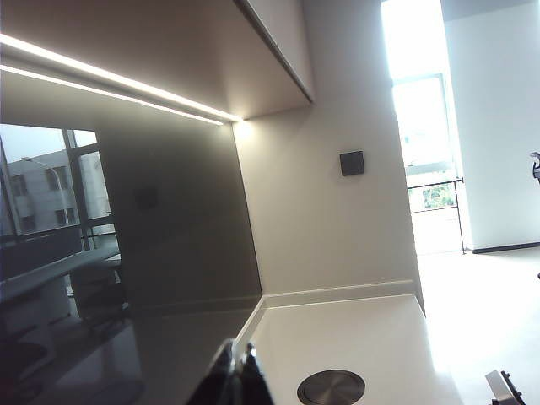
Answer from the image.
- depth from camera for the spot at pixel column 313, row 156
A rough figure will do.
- About 58 inches.
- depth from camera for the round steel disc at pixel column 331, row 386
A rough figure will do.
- About 38 inches.
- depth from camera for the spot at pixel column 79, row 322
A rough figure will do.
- About 24 inches.
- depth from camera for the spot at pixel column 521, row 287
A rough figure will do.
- About 119 inches.
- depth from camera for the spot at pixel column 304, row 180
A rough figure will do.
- About 59 inches.
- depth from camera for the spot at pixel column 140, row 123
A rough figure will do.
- About 34 inches.
